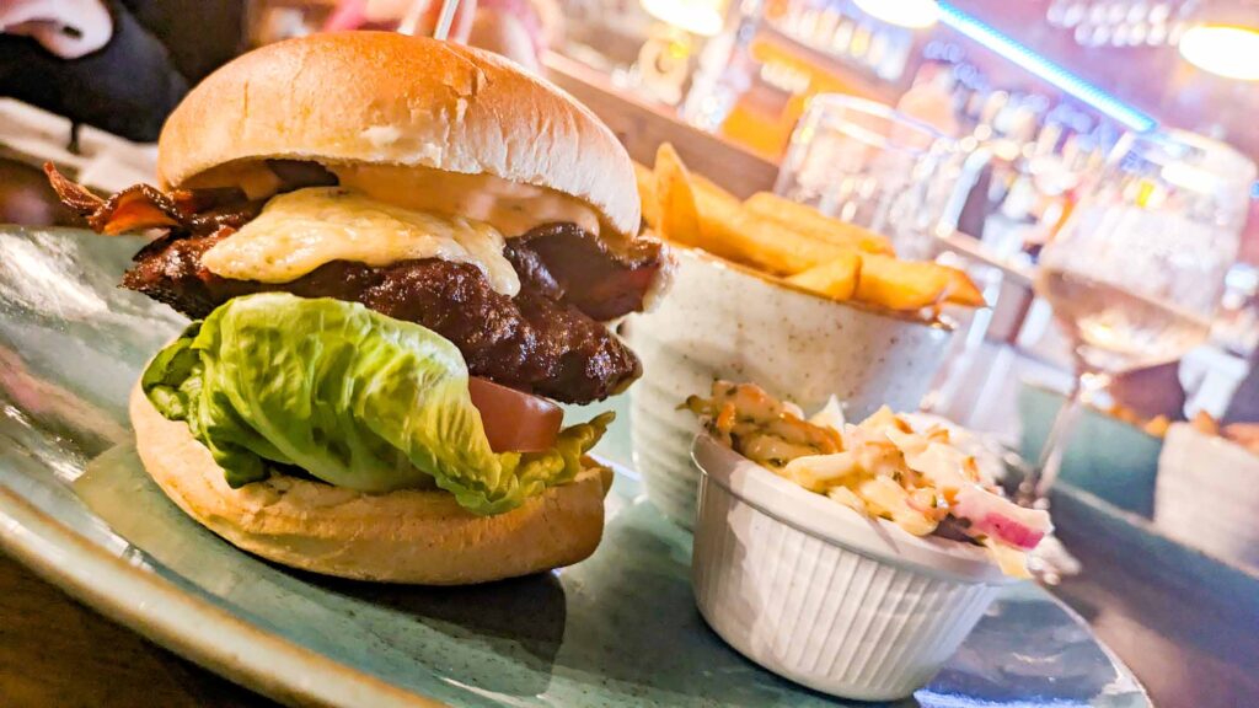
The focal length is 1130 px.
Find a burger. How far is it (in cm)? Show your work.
Pixel: (382, 309)
Endpoints: (312, 37), (454, 580)
Size in pixels = sqrt((454 - 312)^2 + (580 - 37)^2) = 561 px
True size: about 11.9 cm
Distance from the camera = focal length * true size / size in pixels = 1130 * 11.9 / 561 = 24.0 cm
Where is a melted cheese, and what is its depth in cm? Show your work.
Pixel: (353, 240)
Endpoints: (214, 245), (502, 242)
Size in pixels = sqrt((502 - 214)^2 + (245 - 242)^2) = 288 px
True size: about 6.0 cm
Distance from the camera = focal length * true size / size in pixels = 1130 * 6.0 / 288 = 23.5 cm
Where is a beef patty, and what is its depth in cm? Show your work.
Pixel: (407, 291)
Endpoints: (49, 181), (633, 357)
Size in pixels = sqrt((633 - 49)^2 + (357 - 181)^2) = 610 px
True size: about 13.6 cm
Distance from the camera = focal length * true size / size in pixels = 1130 * 13.6 / 610 = 25.2 cm
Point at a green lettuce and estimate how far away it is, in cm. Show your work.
Pixel: (346, 403)
Endpoints: (160, 354), (579, 467)
Size in pixels = sqrt((579 - 160)^2 + (467 - 354)^2) = 434 px
True size: about 8.5 cm
Distance from the camera = focal length * true size / size in pixels = 1130 * 8.5 / 434 = 22.1 cm
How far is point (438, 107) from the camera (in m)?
0.23
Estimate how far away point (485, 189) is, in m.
0.25
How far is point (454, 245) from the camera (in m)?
0.24
